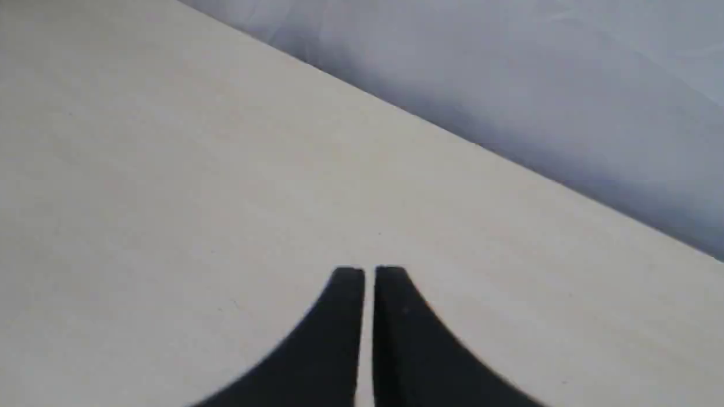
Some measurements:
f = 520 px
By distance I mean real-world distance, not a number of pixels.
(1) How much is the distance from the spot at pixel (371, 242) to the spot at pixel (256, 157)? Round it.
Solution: 7 inches.
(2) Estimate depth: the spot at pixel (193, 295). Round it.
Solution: 18 inches.
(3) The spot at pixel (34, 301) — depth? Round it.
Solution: 17 inches.
